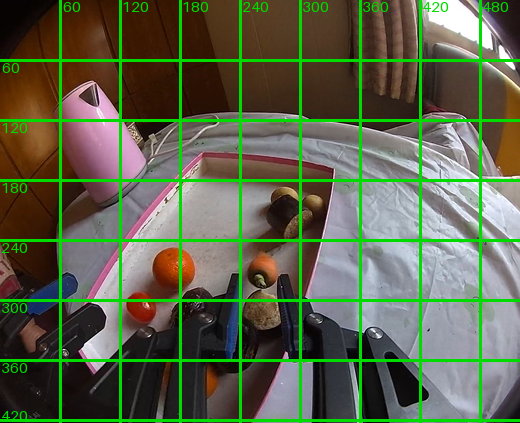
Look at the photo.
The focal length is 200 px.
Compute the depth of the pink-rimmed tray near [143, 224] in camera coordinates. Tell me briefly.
Somewhere near 206 millimeters.
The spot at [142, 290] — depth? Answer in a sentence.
I'd say 176 millimeters.
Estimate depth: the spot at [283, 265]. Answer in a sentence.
That's 176 millimeters.
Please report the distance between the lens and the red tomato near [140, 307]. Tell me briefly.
Roughly 142 millimeters from the viewpoint.
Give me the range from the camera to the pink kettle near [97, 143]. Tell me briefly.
About 240 millimeters from the camera.
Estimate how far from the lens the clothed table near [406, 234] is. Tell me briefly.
175 millimeters from the camera.
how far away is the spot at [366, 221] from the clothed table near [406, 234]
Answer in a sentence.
They're about 52 millimeters apart.
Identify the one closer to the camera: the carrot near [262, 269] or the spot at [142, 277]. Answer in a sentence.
It looks like the carrot near [262, 269] is nearer.
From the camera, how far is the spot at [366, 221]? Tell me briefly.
196 millimeters from the camera.
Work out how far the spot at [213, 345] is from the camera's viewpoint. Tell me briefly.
Roughly 67 millimeters.
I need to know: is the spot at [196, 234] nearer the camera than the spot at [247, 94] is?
Yes.
